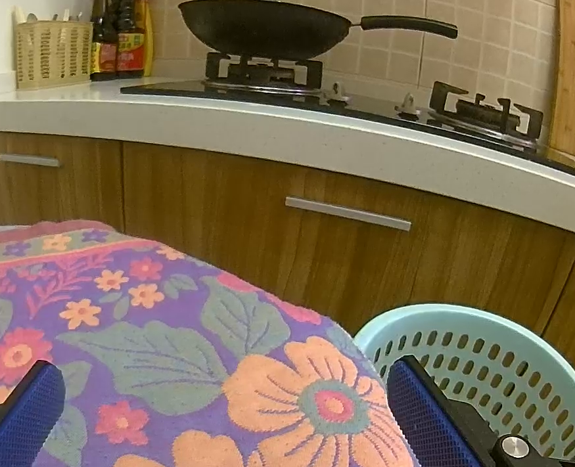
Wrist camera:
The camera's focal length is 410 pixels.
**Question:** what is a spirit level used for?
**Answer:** a spirit level is used to check whether a surface is perfectly horizontal or vertical.

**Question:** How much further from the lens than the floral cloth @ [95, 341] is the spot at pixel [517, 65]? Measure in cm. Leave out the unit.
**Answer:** 59.7

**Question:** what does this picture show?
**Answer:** it shows a kitchen counter with a gas stove and a pan, with a colorful floral cloth and a plastic basket in front of it.

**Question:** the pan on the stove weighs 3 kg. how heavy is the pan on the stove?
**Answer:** the pan weighs 3 kg.

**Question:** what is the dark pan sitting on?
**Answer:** the dark pan is sitting on a burner of the stovetop.

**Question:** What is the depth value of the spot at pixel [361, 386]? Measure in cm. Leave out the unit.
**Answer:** 22.8

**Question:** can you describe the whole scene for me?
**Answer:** this is a kitchen with a pale countertop, wood-look cabinets and a black gas stovetop with a dark pan on it. in front there's a purple floral cloth beside a pale blue-green basket with holes in it. some bottles and a small yellowish basket stand at the back left, and the gripper's fingers show at the bottom.

